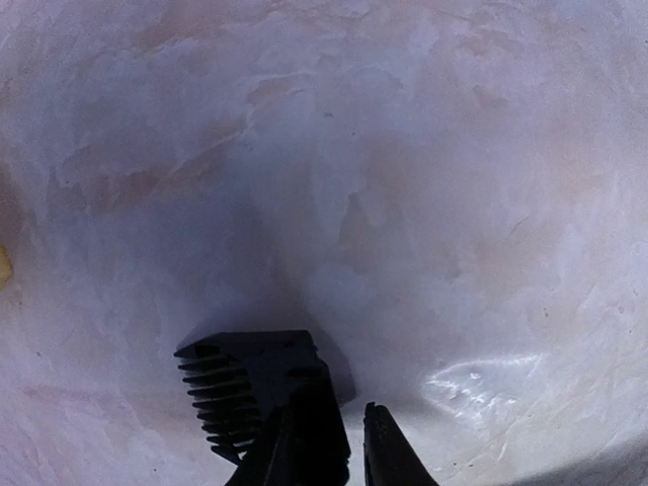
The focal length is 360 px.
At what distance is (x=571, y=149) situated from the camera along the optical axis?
95 mm

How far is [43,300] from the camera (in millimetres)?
110

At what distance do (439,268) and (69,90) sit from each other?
144mm

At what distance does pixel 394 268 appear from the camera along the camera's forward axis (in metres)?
0.102

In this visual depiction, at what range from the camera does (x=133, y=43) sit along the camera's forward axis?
0.323 feet

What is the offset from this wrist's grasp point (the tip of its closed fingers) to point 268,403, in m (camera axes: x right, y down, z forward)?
(-0.019, -0.002, 0.007)

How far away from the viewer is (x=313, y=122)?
9.9cm

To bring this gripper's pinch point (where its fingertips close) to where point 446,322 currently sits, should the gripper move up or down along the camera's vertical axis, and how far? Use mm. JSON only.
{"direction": "up", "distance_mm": 27}

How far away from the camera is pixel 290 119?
0.099 m

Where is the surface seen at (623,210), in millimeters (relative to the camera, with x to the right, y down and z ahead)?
(106, -12, 96)

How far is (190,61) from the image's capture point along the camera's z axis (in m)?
0.098

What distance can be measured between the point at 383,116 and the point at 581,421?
0.138 meters

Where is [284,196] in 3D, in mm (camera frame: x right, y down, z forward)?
(-12, -13, 102)

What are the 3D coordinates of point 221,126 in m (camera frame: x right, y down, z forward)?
(-0.031, -0.035, 0.100)

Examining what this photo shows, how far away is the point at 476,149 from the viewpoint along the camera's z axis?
0.097m

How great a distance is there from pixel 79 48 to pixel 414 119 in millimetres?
125

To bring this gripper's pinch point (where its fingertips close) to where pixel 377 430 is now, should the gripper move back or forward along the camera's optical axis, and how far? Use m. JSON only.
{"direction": "back", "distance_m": 0.018}

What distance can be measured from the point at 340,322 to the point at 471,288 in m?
0.041

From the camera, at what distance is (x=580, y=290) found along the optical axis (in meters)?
0.100

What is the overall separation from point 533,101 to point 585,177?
0.031 meters

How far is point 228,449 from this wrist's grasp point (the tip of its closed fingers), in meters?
0.043

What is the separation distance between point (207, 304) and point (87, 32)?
0.113m
